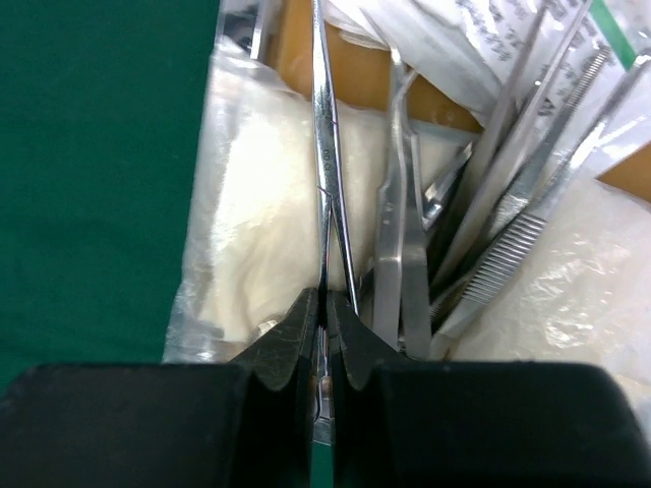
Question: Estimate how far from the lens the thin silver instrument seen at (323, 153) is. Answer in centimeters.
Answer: The depth is 13.0 cm.

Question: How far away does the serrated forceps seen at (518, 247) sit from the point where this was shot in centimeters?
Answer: About 12.8 cm.

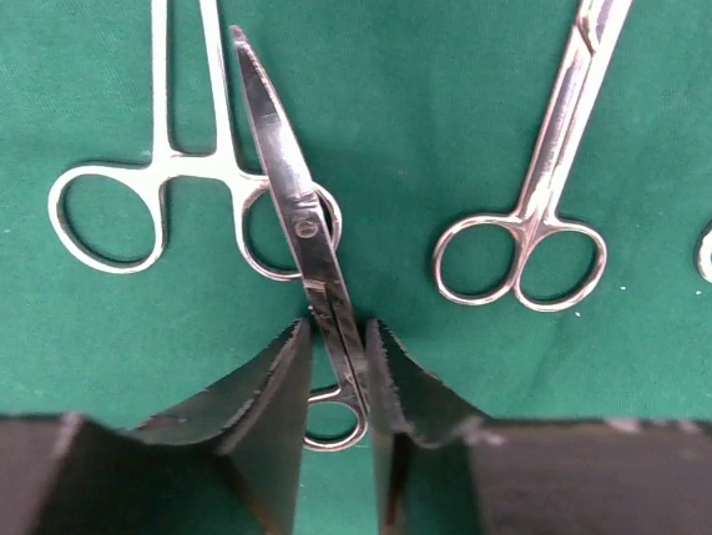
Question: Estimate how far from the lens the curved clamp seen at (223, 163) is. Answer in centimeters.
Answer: The depth is 11.6 cm.

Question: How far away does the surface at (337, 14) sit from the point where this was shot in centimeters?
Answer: About 10.0 cm.

